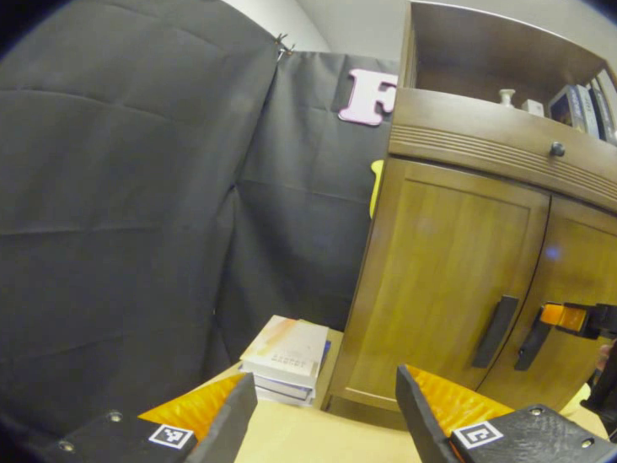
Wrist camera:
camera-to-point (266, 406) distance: 48.7cm
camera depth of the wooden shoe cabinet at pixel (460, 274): 36.7cm
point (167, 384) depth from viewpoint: 68.0cm
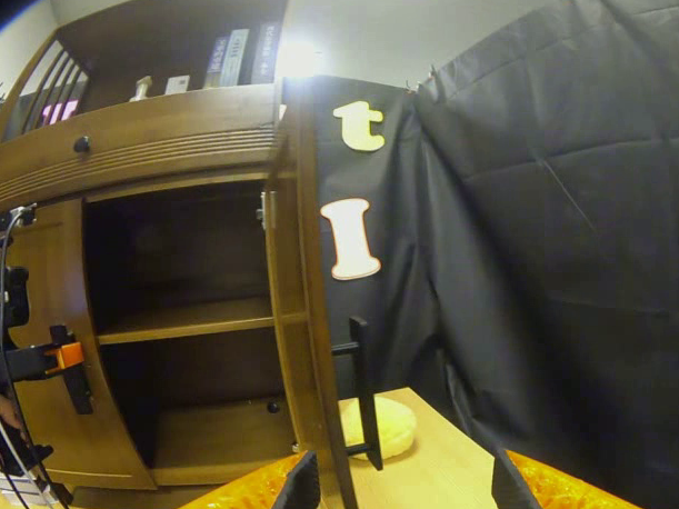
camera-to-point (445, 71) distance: 114.4cm
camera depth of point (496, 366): 93.0cm
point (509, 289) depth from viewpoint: 90.6cm
